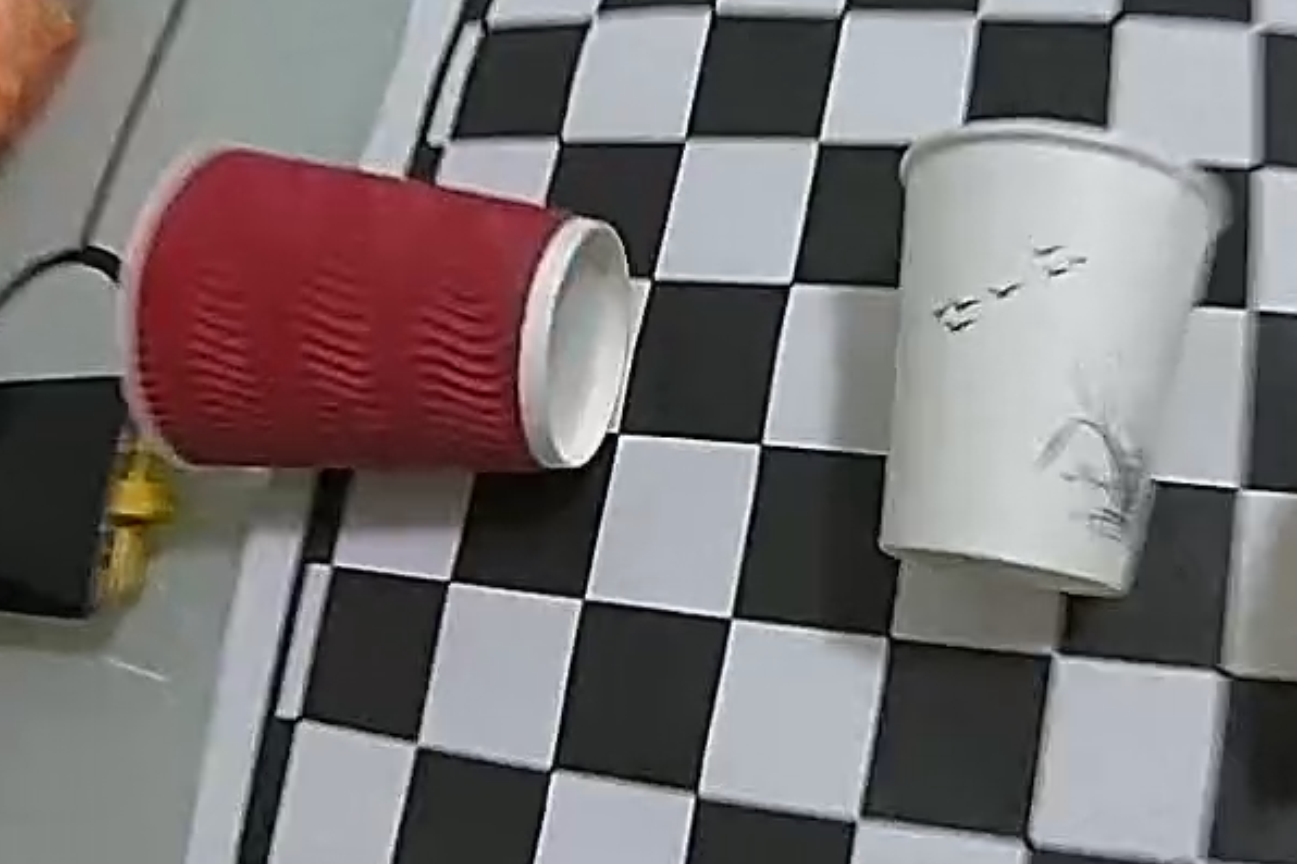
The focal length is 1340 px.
If the white paper cup at 1041,355 were nudged slightly leftward in the image, would it get farther sideways from the red ribbed cup at 355,349? -> No.
Suppose someone rolled the red ribbed cup at 355,349 directly at the white paper cup at 1041,355. Would it head toward the right or left of the photo? -> Right.
